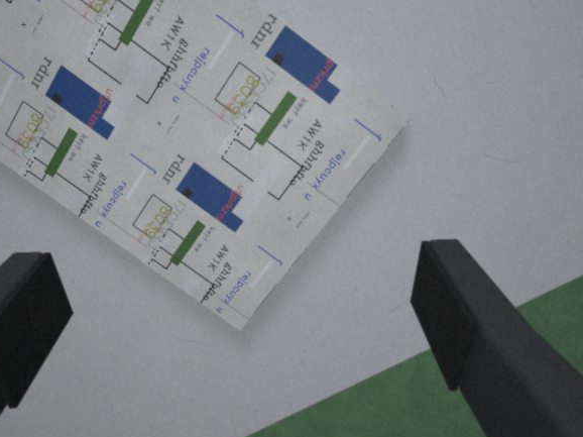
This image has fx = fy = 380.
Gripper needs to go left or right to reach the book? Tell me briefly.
My answer: left.
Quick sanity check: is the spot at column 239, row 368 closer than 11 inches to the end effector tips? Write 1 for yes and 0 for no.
1
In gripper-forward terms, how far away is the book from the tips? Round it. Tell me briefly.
Estimated 3 inches.
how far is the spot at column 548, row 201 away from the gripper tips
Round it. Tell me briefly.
About 6 inches from the spot at column 548, row 201.
